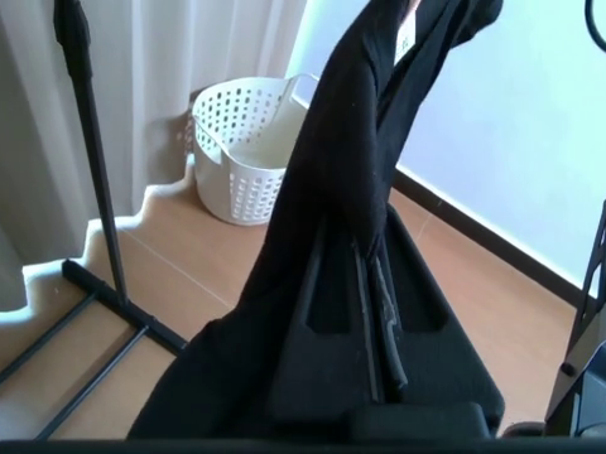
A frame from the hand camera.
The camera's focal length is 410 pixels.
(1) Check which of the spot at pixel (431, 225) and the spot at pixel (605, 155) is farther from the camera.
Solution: The spot at pixel (431, 225).
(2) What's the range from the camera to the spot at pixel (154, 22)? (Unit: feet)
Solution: Roughly 2.9 feet.
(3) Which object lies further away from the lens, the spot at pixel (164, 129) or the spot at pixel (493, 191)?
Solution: The spot at pixel (493, 191).
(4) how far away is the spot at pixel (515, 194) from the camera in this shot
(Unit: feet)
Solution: Roughly 4.6 feet.
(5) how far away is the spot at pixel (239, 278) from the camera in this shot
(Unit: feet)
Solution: Roughly 4.1 feet.
